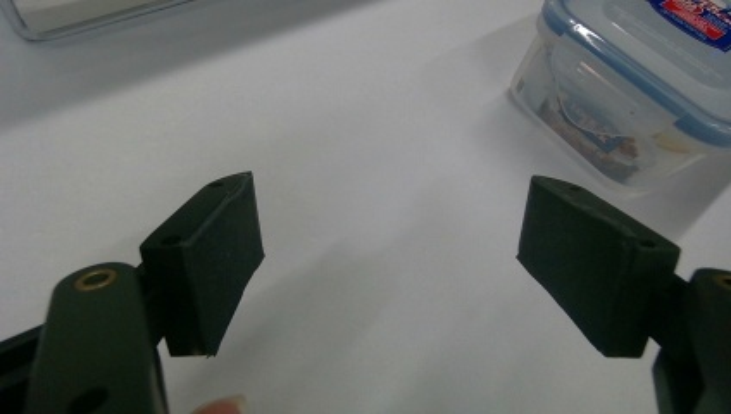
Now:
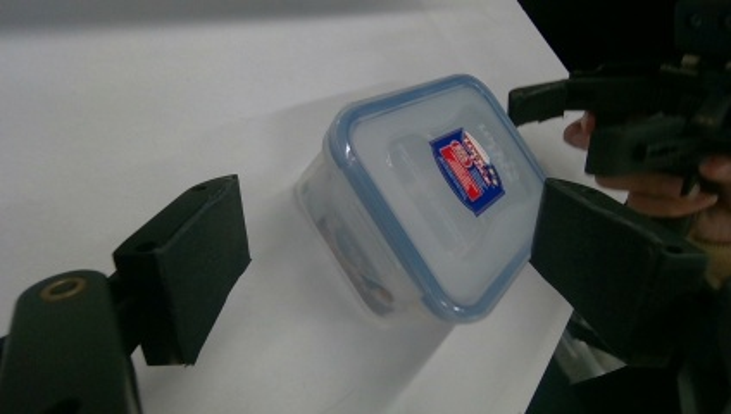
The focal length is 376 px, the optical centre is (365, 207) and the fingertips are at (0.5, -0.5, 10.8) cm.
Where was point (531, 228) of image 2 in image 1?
out of view
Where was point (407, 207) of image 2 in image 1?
[640, 51]
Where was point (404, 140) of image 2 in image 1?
[617, 2]
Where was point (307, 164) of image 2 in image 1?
[519, 63]
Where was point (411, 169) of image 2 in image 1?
[633, 22]
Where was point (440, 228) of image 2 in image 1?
[682, 64]
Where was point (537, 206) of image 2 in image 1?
out of view
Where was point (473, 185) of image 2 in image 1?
[711, 27]
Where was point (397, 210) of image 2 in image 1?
[630, 54]
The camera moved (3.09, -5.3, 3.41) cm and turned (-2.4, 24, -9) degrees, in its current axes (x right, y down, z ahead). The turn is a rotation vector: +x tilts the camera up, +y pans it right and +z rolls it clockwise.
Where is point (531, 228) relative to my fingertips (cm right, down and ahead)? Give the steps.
Same point in image 1: out of view, so can't triangulate
Depth by eye: about 17.4 cm
Right of the camera = (x - centre x) * depth / focal length = (531 - 365) * 17.4 / 376 = 7.7 cm
Down from the camera = (y - centre y) * depth / focal length = (228 - 207) * 17.4 / 376 = 1.0 cm
Offset = (right, down, depth) - fingertips = (7.7, 1.0, 17.4) - (0.5, -0.5, 10.8) = (7.2, 1.5, 6.6) cm
Between the fingers? no
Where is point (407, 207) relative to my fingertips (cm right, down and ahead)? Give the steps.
Same point in image 1: (640, 51)
Lens distortion: small
With the camera's turn undone = (640, 51) rotated by (2.4, -24, 9) degrees = (466, 89)
Parallax in y = 89 - 207 = -118 px
Pixels from centre = 89 - 207 = -118 px
Depth = (focal length * move down - pixels from centre * move ahead) / parallax = (376 * (-5.3) - (-118) * 3.41) / (-118) = (-1992.8 - (-402.38)) / (-118) = -1590.42 / (-118) = 13.5 cm
Right of the camera = (x - centre x) * depth / focal length = (407 - 365) * 13.5 / 376 = 1.5 cm
Down from the camera = (y - centre y) * depth / focal length = (207 - 207) * 13.5 / 376 = 0.0 cm
Offset = (right, down, depth) - fingertips = (1.5, 0.0, 13.5) - (0.5, -0.5, 10.8) = (1.0, 0.5, 2.7) cm
Between the fingers? no
